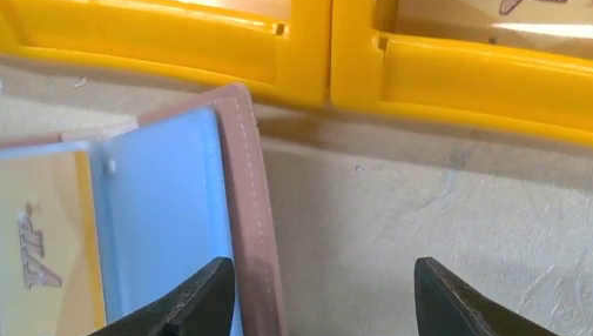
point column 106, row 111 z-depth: 8.3in.
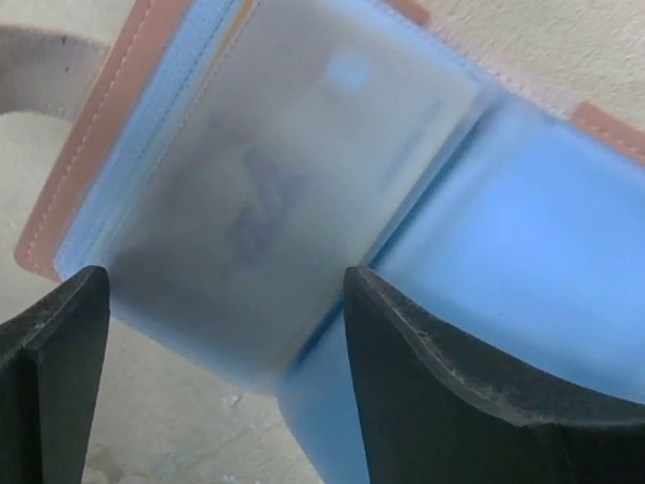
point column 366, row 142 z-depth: 5.9in.
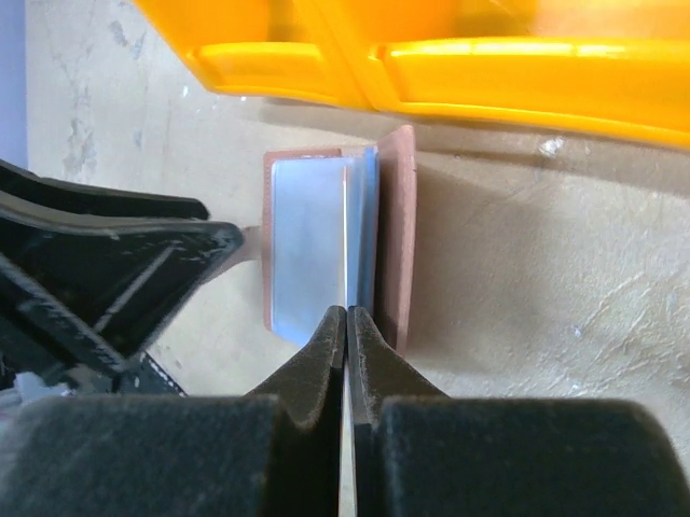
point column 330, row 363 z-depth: 3.7in.
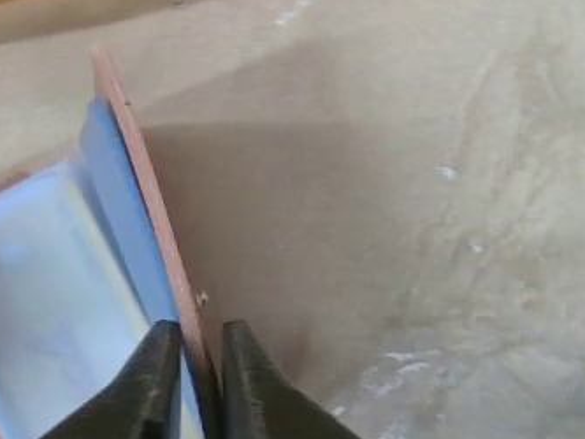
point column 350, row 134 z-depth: 7.6in.
